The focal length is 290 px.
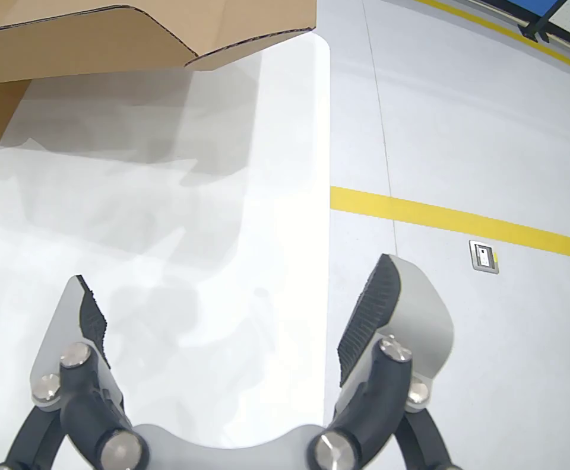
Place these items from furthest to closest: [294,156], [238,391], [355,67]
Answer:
[355,67] > [294,156] > [238,391]

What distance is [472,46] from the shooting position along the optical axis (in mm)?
1298

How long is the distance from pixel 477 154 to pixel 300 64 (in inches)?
38.34

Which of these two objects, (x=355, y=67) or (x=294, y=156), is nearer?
(x=294, y=156)

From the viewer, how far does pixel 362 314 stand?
99 millimetres

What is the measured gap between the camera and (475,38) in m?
1.324

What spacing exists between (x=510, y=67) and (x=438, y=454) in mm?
1737

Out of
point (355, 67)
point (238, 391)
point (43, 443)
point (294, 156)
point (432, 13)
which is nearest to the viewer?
point (43, 443)

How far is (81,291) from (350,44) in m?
1.304

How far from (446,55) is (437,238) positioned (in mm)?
830

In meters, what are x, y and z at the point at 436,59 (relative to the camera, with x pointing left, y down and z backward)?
(-0.602, -0.696, -1.204)

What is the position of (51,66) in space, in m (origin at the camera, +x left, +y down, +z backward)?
(0.153, -0.112, -0.166)

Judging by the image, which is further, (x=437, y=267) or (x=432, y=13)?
(x=432, y=13)

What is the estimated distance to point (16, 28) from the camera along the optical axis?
13.5cm

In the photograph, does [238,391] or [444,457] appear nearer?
[444,457]

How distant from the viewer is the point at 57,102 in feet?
0.847

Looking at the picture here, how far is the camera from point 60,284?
0.662 ft

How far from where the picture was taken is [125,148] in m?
0.259

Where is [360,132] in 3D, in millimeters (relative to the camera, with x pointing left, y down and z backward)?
(-243, -328, -979)

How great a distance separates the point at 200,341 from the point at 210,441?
0.227 feet

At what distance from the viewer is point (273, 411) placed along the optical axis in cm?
21.0

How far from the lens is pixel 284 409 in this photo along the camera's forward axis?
21.3cm

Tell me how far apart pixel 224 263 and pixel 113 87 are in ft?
0.749
